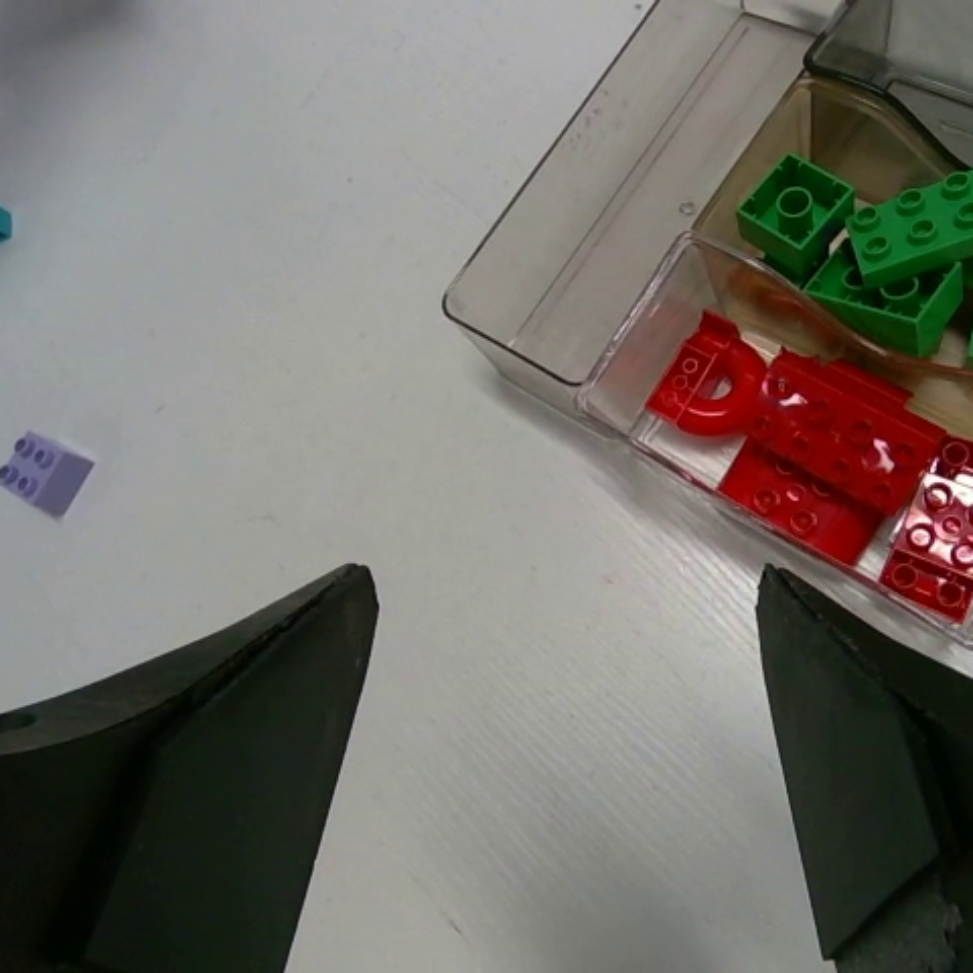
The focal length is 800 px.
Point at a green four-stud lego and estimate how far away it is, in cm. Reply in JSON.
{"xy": [803, 203], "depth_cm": 30.4}
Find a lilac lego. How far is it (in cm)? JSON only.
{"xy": [45, 475], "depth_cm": 40.5}
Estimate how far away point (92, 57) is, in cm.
51.8
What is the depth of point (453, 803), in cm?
32.5
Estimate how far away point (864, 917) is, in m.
0.09
